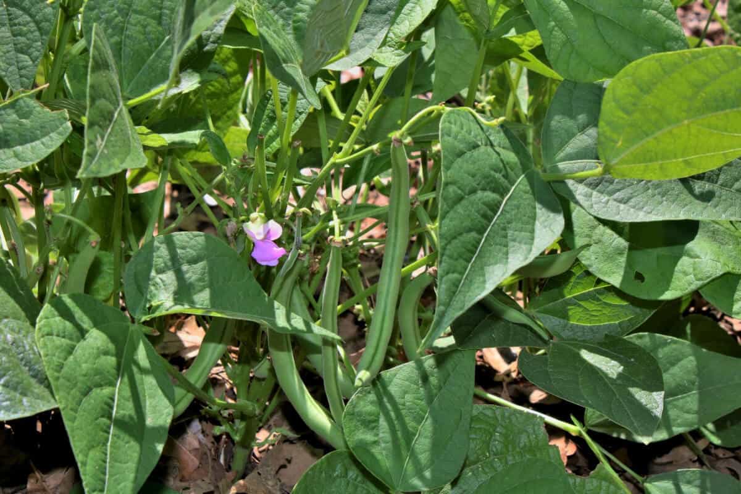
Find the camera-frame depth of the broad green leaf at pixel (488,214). Around 51.9 cm.
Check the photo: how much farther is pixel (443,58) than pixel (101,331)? Around 11.4 cm.
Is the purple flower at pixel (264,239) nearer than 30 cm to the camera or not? Nope.
